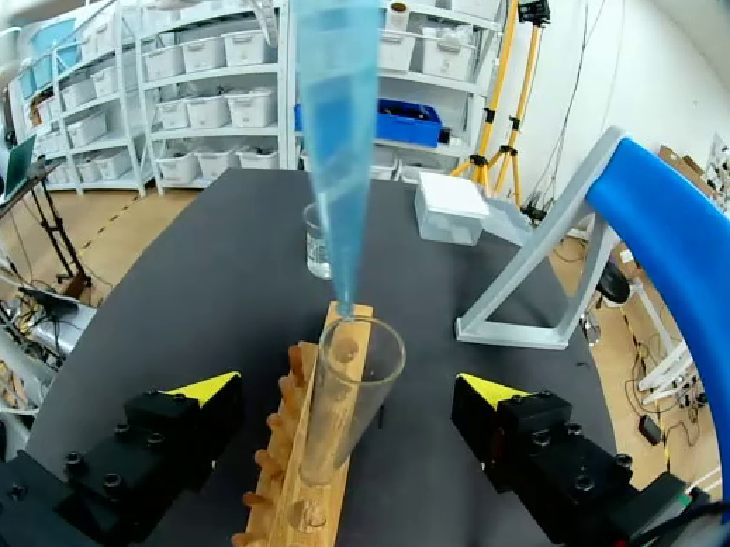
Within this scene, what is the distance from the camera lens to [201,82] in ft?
5.816

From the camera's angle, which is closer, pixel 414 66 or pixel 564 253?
pixel 414 66

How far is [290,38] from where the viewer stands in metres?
1.242

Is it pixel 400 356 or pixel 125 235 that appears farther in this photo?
pixel 125 235

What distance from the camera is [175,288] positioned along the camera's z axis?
0.340m

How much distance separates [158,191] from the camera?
2045 mm

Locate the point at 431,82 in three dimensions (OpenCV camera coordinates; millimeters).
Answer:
(376, -1049, 1362)

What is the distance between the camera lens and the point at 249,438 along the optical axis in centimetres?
22.2

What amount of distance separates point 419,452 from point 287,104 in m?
1.810

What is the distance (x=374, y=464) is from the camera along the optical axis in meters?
0.218

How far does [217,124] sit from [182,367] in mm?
1923

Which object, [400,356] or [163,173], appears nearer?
[400,356]

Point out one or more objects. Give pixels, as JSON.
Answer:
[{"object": "test tube", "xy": [348, 411]}]

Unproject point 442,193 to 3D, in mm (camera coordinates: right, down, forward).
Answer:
(128, -131, 465)

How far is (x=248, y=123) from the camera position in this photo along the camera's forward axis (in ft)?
5.271

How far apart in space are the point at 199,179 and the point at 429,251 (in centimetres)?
213.7

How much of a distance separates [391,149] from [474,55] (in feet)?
3.099

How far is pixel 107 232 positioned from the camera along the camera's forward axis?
1.604 m
